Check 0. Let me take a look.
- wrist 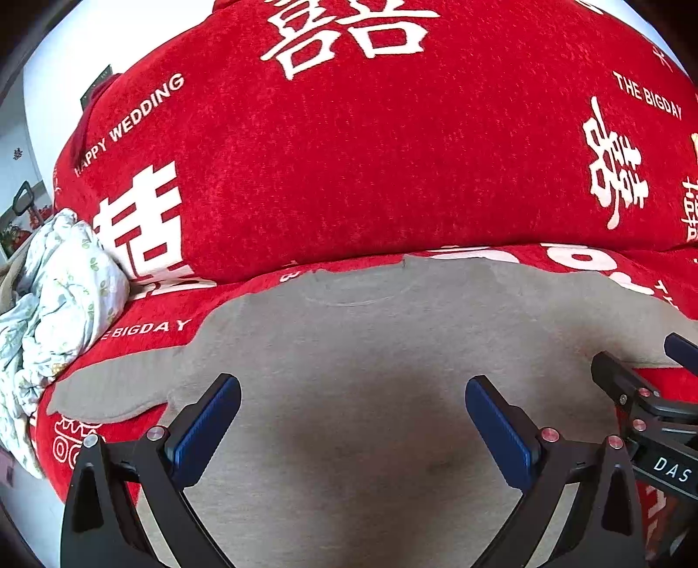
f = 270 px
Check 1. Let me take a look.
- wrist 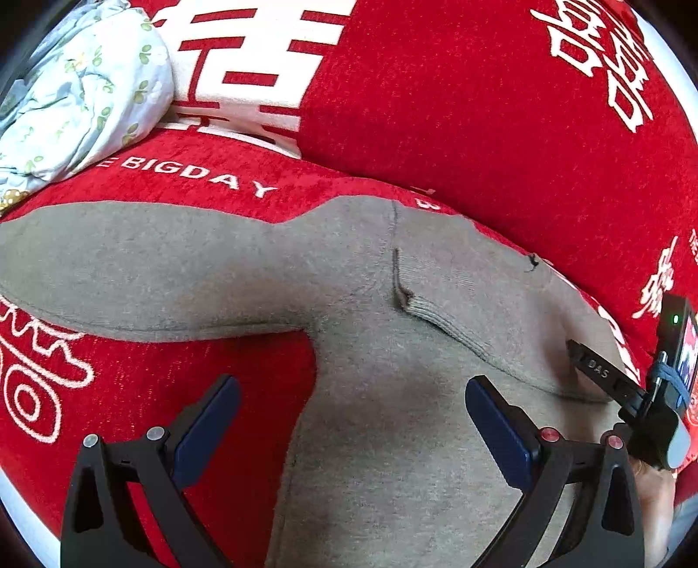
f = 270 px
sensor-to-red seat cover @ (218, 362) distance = 14 centimetres
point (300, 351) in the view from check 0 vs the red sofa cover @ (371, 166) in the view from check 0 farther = The red sofa cover @ (371, 166) in the view from check 0
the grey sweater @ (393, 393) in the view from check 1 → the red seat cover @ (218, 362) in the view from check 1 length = 10 centimetres
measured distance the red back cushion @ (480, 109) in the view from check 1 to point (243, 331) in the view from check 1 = 33 centimetres
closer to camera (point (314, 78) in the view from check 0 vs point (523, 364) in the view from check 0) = Point (523, 364) in the view from check 0
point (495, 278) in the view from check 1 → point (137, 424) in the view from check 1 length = 32 centimetres
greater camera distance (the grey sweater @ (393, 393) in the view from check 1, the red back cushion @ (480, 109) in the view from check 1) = The red back cushion
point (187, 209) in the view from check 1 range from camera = 20 centimetres
